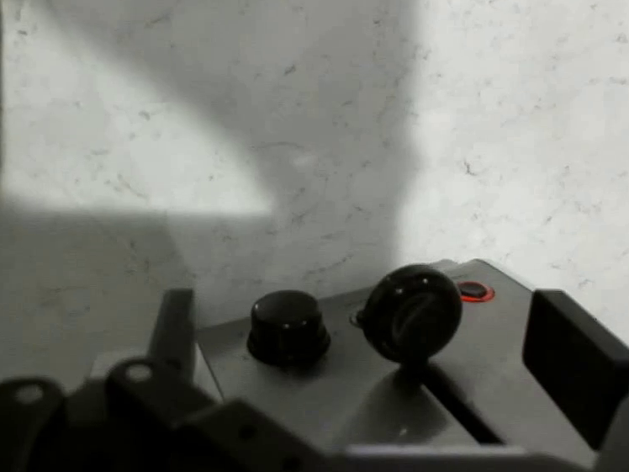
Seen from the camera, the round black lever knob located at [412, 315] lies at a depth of 20 cm.
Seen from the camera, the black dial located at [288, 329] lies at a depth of 21 cm.
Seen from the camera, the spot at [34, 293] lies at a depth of 23 cm.
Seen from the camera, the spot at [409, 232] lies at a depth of 29 cm.
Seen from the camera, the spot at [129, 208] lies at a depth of 23 cm.
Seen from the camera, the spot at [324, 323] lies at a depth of 23 cm.
